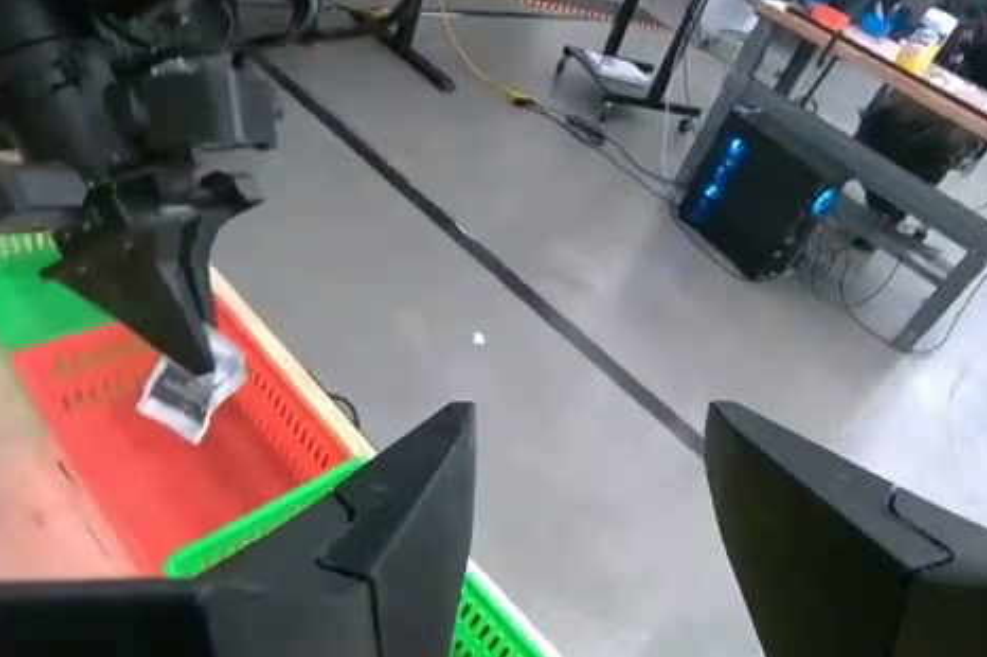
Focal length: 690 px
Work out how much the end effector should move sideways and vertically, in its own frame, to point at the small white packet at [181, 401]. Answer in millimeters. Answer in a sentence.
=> To line the gripper up with the small white packet at [181, 401] in its own frame, it should move 186 millimeters left and 105 millimeters down.
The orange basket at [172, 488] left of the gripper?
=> Yep
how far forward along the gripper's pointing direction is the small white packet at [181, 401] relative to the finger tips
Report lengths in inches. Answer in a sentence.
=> The remaining forward travel before the fingers are even with the small white packet at [181, 401] is 8.0 inches.
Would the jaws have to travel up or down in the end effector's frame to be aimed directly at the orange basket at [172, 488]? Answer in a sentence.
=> To aim directly at the orange basket at [172, 488], the end effector must shift, in its own frame, down.
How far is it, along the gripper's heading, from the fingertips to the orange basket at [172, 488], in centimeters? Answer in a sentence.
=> The along-axis distance from the fingertips to the orange basket at [172, 488] works out to 22.3 centimeters.
